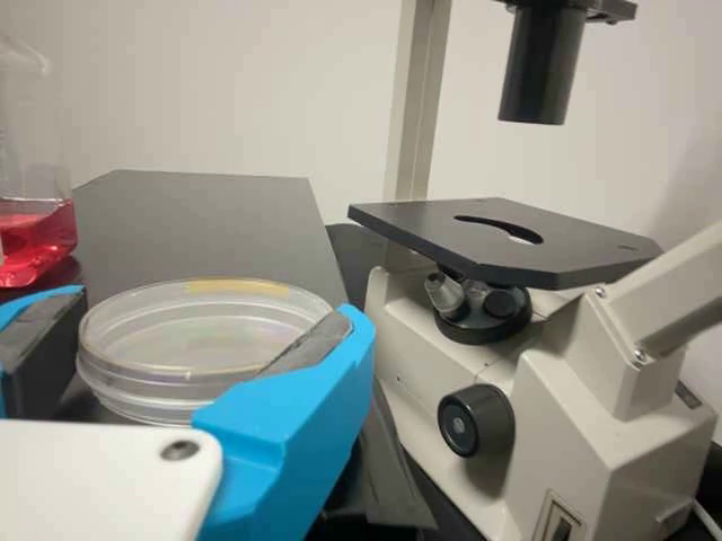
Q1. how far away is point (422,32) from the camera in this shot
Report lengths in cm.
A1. 43.5 centimetres

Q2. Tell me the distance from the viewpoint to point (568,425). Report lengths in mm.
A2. 285 millimetres

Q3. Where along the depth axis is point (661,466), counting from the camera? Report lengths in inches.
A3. 11.5 inches

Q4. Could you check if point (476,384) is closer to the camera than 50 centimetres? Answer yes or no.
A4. Yes

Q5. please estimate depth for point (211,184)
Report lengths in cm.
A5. 58.7 centimetres

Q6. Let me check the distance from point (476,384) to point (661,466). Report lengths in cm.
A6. 11.4 centimetres

